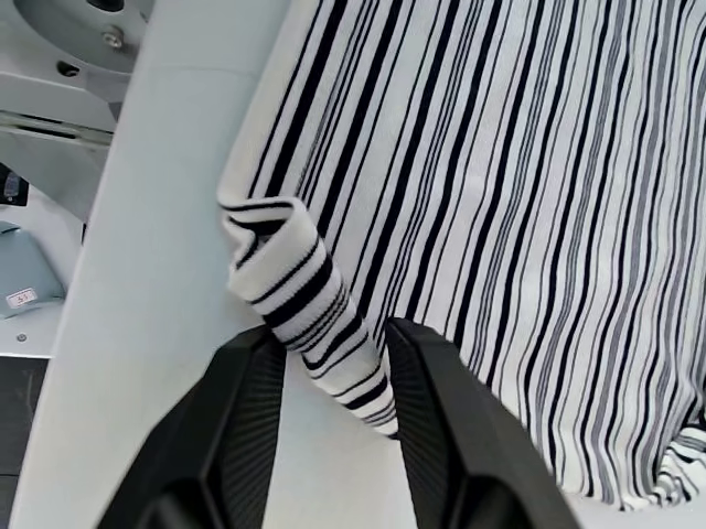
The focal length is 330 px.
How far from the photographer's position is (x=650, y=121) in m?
0.159

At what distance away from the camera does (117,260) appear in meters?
0.100

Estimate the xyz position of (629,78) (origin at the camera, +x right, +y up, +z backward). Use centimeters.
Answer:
(13.2, 10.0, -15.6)

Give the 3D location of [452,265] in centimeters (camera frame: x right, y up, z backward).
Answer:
(4.0, 0.9, -12.9)

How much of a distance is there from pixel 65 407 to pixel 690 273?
0.876 ft

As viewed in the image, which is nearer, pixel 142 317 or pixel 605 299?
pixel 142 317

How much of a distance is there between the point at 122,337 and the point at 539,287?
156 millimetres

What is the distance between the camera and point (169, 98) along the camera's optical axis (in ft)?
0.338

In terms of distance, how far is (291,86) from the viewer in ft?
0.350

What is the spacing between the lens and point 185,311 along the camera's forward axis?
0.103m

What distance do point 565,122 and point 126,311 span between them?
0.186 metres

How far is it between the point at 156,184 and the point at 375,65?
0.082 meters

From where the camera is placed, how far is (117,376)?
0.101 metres

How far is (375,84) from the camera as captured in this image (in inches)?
4.55

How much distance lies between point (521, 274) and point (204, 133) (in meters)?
0.130

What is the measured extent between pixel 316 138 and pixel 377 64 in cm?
3.6

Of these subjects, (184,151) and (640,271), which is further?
(640,271)

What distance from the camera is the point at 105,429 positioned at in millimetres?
102

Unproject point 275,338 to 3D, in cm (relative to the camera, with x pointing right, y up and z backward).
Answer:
(-1.9, -1.3, -8.5)

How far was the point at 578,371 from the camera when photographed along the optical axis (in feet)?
0.503

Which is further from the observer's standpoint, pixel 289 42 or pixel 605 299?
pixel 605 299
